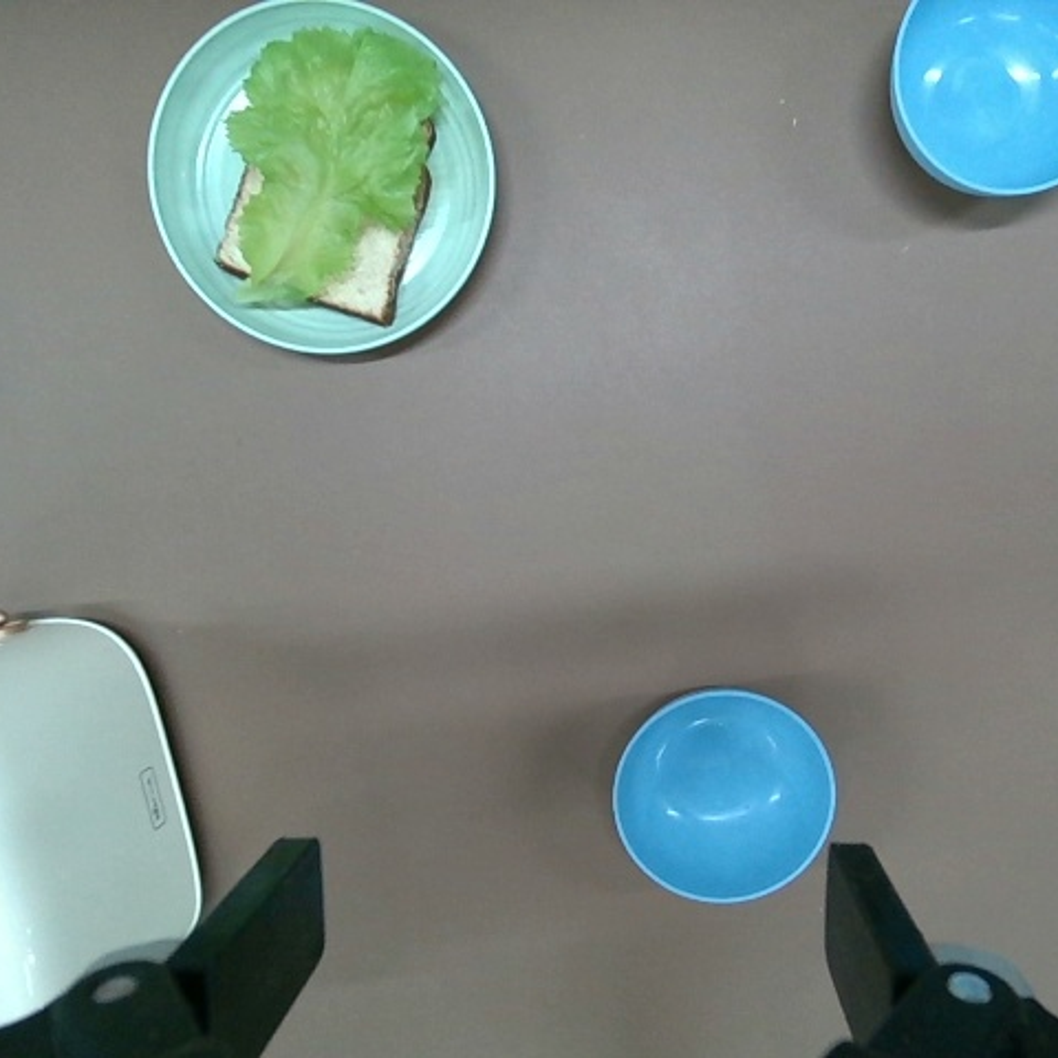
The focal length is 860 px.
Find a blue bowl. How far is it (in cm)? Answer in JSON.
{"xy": [726, 783], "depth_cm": 56.0}
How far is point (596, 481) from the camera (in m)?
0.54
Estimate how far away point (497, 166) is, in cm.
50.9
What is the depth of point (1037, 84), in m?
0.50
